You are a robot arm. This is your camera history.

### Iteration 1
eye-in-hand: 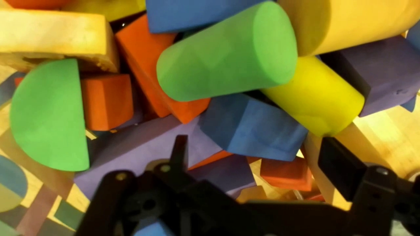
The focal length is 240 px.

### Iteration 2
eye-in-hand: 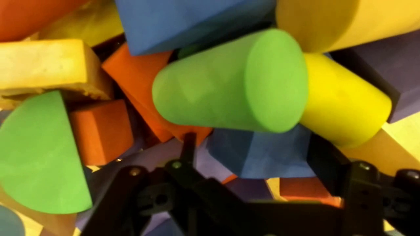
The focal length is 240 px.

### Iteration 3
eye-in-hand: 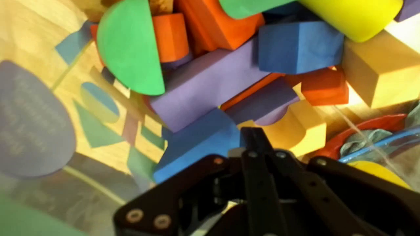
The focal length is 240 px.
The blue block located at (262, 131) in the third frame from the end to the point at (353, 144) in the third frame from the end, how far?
2.6in
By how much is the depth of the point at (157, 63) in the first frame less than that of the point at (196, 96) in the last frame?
2.6in
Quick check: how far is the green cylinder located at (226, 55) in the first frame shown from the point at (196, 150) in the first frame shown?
3.9in
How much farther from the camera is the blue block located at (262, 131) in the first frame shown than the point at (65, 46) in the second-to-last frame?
1.7in
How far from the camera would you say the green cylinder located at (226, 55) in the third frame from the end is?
4.3in
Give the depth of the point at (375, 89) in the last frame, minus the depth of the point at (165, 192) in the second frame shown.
3.0in
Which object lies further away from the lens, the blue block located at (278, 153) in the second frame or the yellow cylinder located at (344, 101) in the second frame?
the blue block
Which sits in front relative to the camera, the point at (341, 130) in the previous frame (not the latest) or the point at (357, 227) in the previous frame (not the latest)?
the point at (357, 227) in the previous frame (not the latest)
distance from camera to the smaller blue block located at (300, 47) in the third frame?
7.3in
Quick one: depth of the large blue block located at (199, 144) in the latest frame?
7.7in
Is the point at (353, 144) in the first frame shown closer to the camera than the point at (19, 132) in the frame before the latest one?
no
